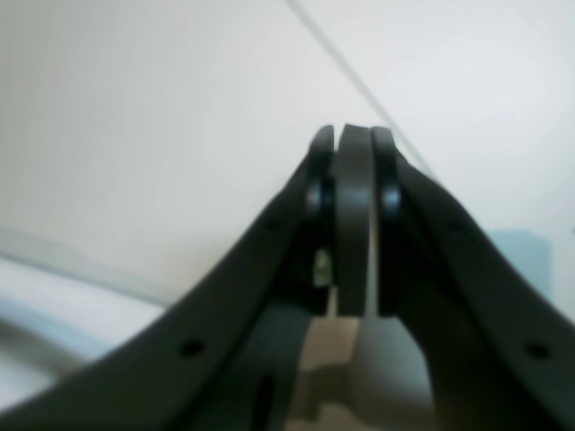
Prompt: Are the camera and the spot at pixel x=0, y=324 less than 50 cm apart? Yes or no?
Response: Yes.

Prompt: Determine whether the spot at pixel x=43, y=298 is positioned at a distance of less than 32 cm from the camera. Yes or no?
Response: Yes.

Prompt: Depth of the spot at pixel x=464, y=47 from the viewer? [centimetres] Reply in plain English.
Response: Judging by eye, the spot at pixel x=464, y=47 is 15.4 cm from the camera.

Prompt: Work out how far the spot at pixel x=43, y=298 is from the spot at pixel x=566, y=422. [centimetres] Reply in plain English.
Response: A straight line from the spot at pixel x=43, y=298 to the spot at pixel x=566, y=422 would be 20.7 cm long.

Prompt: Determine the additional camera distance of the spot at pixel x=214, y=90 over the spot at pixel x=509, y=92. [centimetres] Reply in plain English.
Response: The additional distance from the camera to the spot at pixel x=214, y=90, beyond the spot at pixel x=509, y=92, is 2.8 cm.

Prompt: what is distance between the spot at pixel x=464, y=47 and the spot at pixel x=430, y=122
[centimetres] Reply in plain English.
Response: From the spot at pixel x=464, y=47 to the spot at pixel x=430, y=122 it is 3.1 cm.

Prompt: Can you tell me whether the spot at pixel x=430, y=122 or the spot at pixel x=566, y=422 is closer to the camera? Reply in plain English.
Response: Of the spot at pixel x=430, y=122 and the spot at pixel x=566, y=422, the camera is closer to the spot at pixel x=566, y=422.

